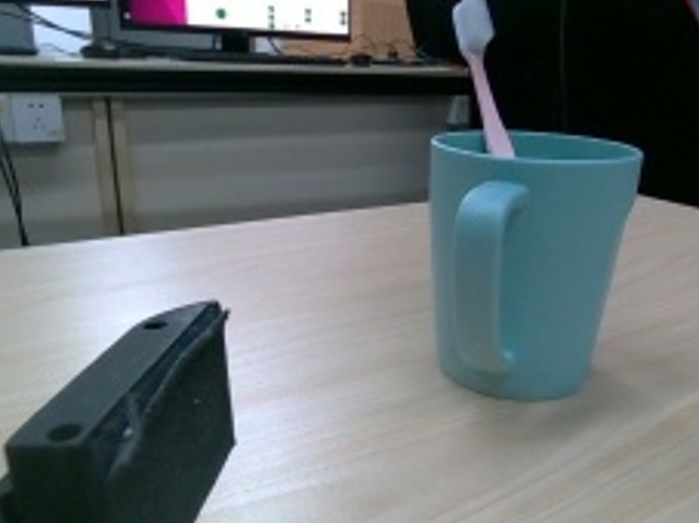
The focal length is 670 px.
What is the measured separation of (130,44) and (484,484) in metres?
1.59

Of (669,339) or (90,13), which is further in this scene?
(90,13)

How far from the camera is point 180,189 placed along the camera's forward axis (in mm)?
1515

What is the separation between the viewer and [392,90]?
4.540ft

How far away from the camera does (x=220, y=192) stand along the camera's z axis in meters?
1.56

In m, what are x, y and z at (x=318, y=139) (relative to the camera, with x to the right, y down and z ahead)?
(-0.069, -0.291, 1.647)

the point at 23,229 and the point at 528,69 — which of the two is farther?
the point at 528,69

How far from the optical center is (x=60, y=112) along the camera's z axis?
1320 millimetres

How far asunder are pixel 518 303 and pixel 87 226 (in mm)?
1322

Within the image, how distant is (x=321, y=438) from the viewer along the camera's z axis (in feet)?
0.81

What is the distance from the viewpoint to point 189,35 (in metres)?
1.85

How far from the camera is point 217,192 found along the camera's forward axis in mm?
1558

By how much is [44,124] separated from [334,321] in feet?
3.76

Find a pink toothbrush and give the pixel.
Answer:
(481, 72)

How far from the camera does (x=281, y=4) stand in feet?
5.81

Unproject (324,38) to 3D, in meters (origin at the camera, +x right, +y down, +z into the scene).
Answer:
(-0.060, -0.597, 1.843)

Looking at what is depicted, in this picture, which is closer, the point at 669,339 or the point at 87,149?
the point at 669,339

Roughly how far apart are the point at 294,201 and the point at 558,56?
696 millimetres
